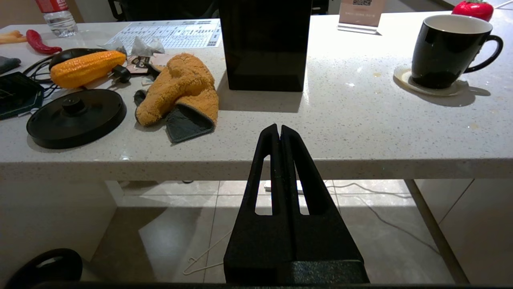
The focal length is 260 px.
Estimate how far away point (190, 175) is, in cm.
31.3
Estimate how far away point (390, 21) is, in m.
0.678
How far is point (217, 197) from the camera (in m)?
1.309
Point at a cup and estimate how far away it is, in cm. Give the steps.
Position in the image: (448, 51)
Opposite edges: (439, 88), (459, 15)
Span in pixels = √((459 − 439)² + (88 − 15)²) = 76 px
Physical span ≈ 12.0 cm
Depth = focal length × physical span ÷ span in pixels = 260 × 12.0 ÷ 76 = 41.1 cm
